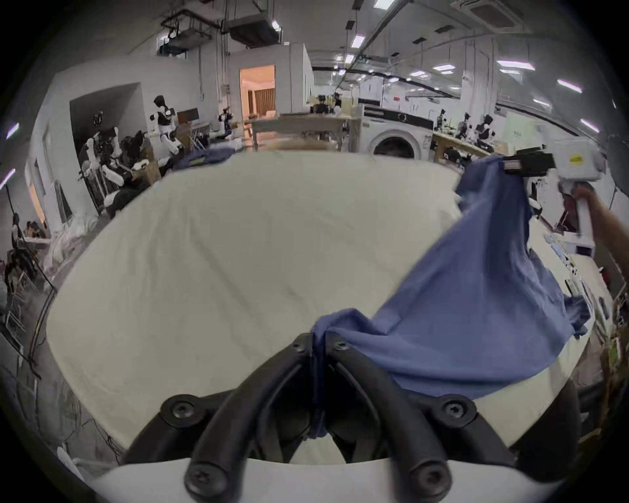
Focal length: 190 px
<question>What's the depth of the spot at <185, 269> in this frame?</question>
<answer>about 10.3 inches</answer>
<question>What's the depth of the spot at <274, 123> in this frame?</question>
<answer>about 42.9 inches</answer>
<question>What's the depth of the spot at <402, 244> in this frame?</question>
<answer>about 12.8 inches</answer>
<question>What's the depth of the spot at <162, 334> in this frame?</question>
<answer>about 6.9 inches</answer>
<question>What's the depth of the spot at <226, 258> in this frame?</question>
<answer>about 11.2 inches</answer>
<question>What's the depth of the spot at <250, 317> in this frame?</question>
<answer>about 8.4 inches</answer>
